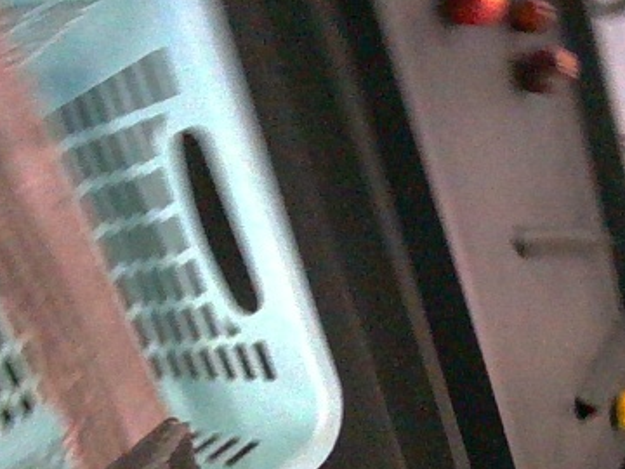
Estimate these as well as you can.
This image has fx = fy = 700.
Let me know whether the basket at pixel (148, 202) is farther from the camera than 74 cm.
No.
